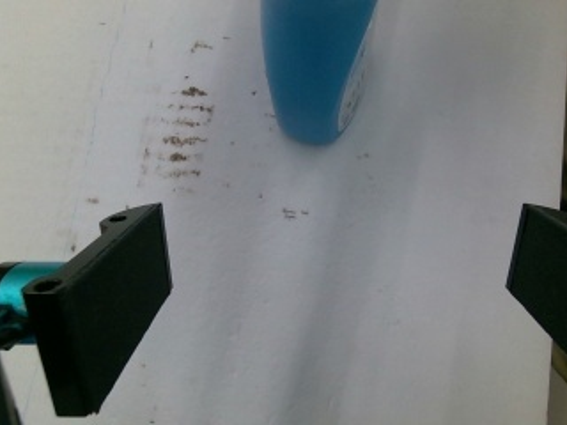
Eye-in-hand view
* **distance from camera to the spot at pixel (560, 89):** 9.2 inches
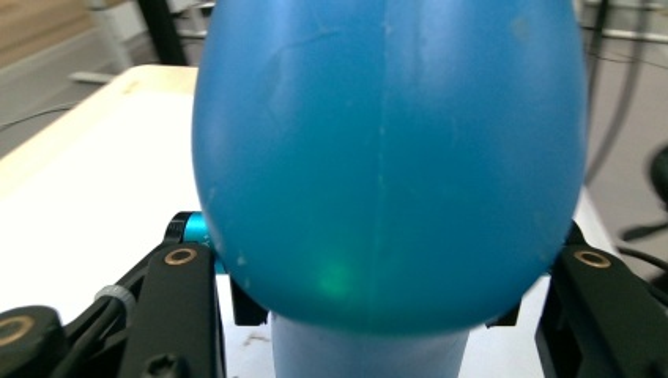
* **distance from camera to the spot at pixel (621, 214):** 47.0 inches
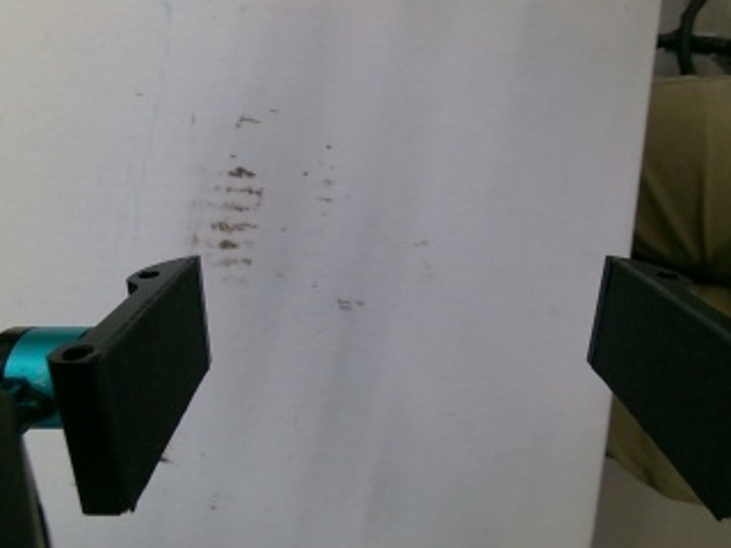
* **distance from camera to the spot at pixel (396, 110):** 11.9 inches
